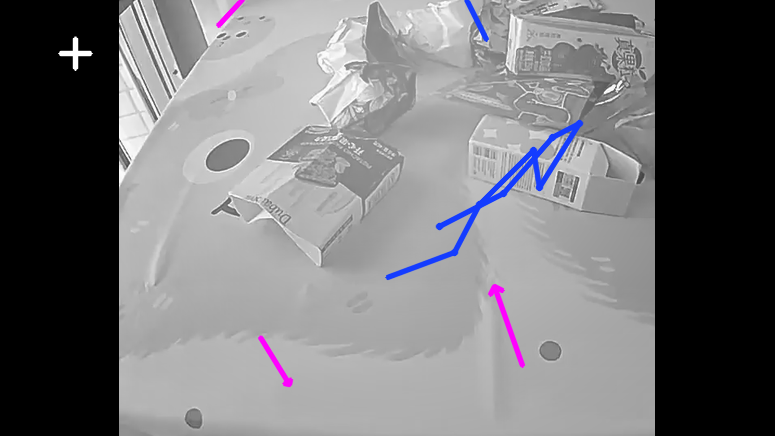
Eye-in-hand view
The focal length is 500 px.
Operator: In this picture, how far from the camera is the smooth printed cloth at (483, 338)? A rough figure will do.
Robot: 0.25 m
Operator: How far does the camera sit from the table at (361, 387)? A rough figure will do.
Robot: 0.24 m
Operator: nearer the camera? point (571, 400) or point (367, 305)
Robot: point (571, 400)
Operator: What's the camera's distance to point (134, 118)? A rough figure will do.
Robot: 0.75 m
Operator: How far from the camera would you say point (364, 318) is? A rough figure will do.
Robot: 0.27 m
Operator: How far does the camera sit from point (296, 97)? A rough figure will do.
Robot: 0.42 m
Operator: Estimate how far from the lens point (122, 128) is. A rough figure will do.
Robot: 0.72 m
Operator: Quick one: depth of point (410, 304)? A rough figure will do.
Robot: 0.27 m
